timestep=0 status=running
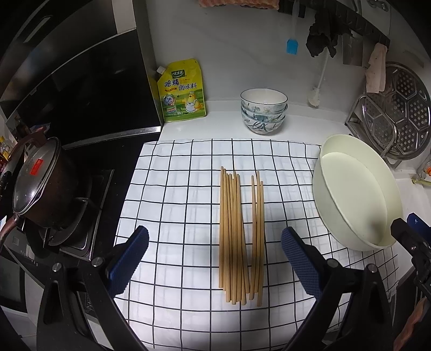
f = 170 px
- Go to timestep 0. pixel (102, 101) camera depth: 33cm.
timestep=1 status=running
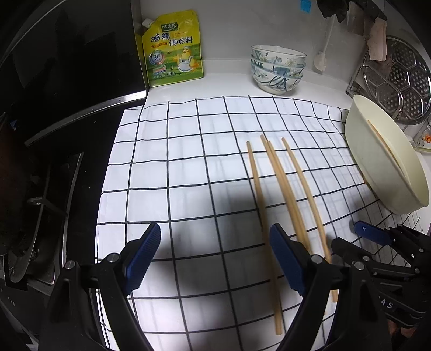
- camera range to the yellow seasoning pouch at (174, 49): 26cm.
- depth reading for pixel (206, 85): 31cm.
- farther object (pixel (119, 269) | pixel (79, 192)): Pixel (79, 192).
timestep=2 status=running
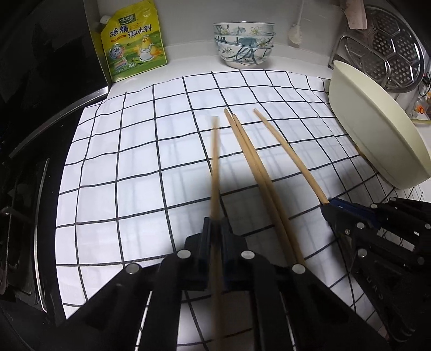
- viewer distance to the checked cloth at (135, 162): 15cm.
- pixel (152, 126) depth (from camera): 18cm.
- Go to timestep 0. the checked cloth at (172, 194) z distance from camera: 32cm.
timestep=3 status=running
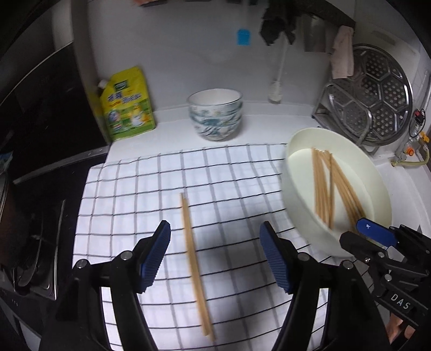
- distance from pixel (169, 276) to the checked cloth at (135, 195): 16cm.
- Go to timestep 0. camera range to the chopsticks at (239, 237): 27cm.
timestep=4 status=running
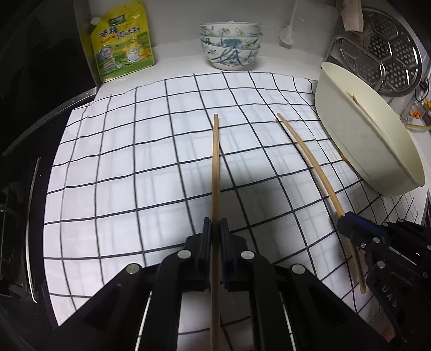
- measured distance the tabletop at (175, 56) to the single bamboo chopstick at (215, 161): 32cm.
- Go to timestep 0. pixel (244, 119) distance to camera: 38cm.
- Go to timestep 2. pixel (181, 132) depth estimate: 17cm.
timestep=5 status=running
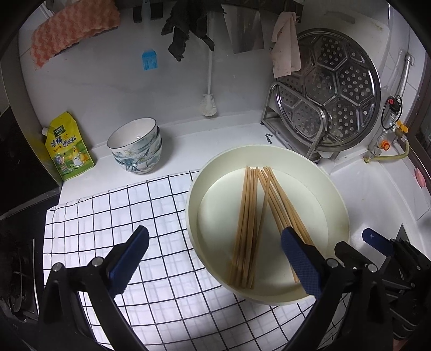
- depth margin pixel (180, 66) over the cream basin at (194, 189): 5cm.
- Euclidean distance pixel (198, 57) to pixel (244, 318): 53cm.
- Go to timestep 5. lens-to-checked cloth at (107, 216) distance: 28cm.
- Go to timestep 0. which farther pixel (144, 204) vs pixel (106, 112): Pixel (106, 112).
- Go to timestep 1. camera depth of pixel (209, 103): 25cm.
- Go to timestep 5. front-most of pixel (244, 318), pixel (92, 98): Pixel (244, 318).
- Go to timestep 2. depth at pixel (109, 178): 14cm.
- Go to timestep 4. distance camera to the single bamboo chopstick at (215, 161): 16cm.
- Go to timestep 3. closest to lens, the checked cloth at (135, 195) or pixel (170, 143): The checked cloth at (135, 195).
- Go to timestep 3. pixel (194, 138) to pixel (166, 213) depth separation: 12cm.
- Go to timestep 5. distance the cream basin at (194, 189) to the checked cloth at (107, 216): 20cm.
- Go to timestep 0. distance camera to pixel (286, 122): 45cm.
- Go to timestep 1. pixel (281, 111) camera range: 26cm.
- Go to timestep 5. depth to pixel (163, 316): 19cm.
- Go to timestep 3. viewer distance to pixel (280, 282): 7cm.
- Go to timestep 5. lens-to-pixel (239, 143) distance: 45cm.
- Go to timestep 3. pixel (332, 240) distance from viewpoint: 17cm.
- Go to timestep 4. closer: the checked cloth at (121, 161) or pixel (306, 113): The checked cloth at (121, 161).
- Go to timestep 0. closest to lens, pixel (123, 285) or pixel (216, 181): Pixel (123, 285).
